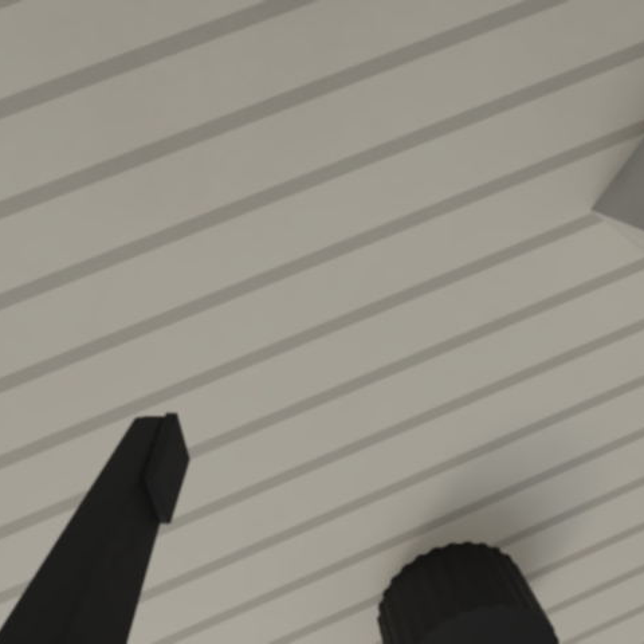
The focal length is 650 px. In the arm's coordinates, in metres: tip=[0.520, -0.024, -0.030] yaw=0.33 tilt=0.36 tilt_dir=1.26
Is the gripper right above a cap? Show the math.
Cap: pixel (462, 600)
Spot straight below the gripper: (370, 316)
Gap right in the image ≈ 0.023 m
Gap up in the image ≈ -0.082 m
Image right, in the arm's axes = (cos(yaw), sin(yaw)) = (cos(0.33), sin(0.33)) = (0.946, 0.324)
Image up, in the arm's axes = (-sin(yaw), cos(yaw)) = (-0.324, 0.946)
Move = gap right × image right + gap up × image up = 0.023 × (0.946, 0.324) + (-0.082) × (-0.324, 0.946) = (0.048, -0.070) m
Target = tip + move = (0.520, -0.024) + (0.048, -0.070) = (0.568, -0.094) m
Distance to move = √(0.048² + (-0.070)²) = 0.085 m
Lined up (within 0.02 m)? 0.085 ≥ 0.02, so no
